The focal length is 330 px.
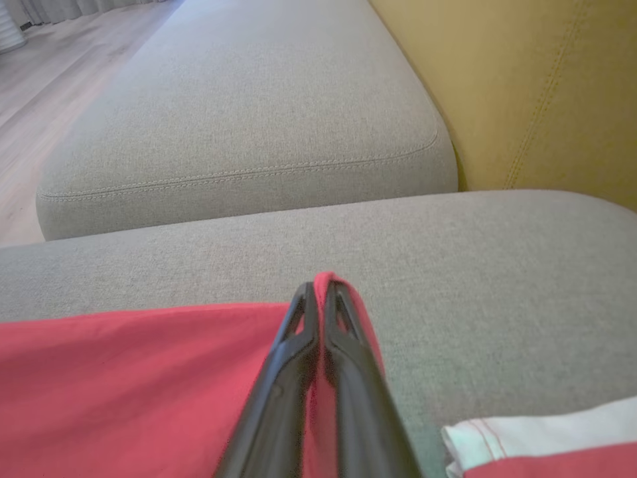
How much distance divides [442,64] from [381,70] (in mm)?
85

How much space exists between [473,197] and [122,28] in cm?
296.1

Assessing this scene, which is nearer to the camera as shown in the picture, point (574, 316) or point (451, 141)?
point (574, 316)

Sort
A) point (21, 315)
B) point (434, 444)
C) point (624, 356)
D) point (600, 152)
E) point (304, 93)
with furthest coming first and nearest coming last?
point (304, 93), point (600, 152), point (21, 315), point (624, 356), point (434, 444)

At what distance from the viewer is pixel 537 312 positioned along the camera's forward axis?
0.184m

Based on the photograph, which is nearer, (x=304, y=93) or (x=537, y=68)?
(x=537, y=68)

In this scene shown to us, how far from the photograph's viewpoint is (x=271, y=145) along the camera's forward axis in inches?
15.12

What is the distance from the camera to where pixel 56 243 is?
0.288 m

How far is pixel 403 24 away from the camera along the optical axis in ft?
2.100

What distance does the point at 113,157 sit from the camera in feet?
1.305

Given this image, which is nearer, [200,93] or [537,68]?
[537,68]

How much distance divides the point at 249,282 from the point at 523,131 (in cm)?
31.5

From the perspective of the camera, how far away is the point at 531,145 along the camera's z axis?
0.340 meters

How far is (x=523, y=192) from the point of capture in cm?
29.0

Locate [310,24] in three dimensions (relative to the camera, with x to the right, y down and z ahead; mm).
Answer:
(-15, -403, 639)

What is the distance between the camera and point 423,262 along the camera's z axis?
217 mm

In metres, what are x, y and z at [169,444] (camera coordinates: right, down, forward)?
(-0.061, 0.083, 0.124)

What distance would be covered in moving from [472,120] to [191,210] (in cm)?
34.8

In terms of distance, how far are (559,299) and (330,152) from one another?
0.265 metres

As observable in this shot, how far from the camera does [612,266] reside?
0.688 feet

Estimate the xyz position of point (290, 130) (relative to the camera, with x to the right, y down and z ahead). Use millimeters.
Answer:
(-33, -127, 393)

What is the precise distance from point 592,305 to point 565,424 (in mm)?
97

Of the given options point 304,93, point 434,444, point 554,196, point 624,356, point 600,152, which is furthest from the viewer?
point 304,93
